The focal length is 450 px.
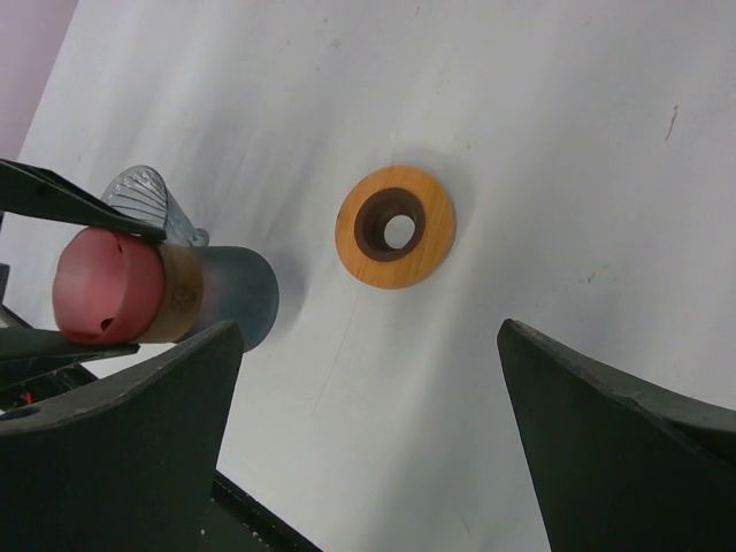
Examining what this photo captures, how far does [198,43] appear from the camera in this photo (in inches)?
21.63

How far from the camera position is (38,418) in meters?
0.074

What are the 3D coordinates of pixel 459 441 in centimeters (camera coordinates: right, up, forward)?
(6.2, -11.7, 32.4)

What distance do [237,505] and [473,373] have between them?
0.251 metres

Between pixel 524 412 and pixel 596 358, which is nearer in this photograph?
pixel 524 412

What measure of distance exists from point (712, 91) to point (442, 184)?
188 millimetres

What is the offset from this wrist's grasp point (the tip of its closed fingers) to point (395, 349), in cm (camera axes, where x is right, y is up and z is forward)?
(1.9, -3.9, 20.9)

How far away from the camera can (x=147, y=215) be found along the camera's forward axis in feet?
1.508

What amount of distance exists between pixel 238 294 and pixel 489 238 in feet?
0.637

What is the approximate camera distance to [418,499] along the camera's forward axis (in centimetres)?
33.0

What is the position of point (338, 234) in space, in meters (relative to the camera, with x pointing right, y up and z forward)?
(-0.029, 0.037, 0.376)

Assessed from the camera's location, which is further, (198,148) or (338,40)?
(198,148)

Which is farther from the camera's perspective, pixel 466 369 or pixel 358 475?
pixel 358 475

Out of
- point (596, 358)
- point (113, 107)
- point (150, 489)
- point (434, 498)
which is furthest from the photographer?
point (113, 107)

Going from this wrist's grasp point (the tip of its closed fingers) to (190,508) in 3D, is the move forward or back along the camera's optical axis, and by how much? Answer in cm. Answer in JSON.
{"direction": "back", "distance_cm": 4.1}

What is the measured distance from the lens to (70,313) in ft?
0.908

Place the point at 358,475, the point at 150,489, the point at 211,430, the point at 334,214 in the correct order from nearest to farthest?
the point at 150,489 < the point at 211,430 < the point at 358,475 < the point at 334,214

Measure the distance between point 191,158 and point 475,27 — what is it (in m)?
0.334

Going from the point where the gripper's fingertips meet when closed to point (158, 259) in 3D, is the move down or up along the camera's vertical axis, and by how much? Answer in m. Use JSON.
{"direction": "up", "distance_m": 0.029}

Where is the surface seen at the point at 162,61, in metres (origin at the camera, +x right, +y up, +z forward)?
(-0.272, 0.281, 0.575)

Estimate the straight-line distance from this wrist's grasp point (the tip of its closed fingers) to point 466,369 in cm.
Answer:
20.0

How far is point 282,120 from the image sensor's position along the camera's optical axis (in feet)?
1.511

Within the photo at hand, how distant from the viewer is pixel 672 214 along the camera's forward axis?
289mm

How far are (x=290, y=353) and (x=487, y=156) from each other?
0.777 feet

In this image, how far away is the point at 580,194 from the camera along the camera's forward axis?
0.317 metres

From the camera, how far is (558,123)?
1.092ft

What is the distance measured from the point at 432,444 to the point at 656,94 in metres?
0.293
